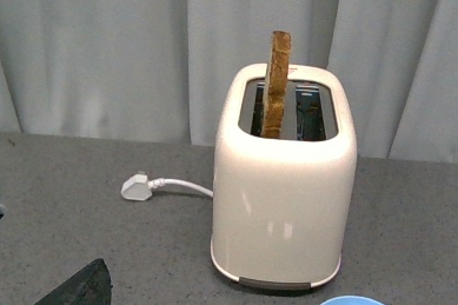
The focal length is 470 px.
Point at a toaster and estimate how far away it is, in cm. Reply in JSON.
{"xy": [281, 191], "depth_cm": 40.8}
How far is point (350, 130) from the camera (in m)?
0.433
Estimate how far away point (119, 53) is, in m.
0.670
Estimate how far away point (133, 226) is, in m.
0.559
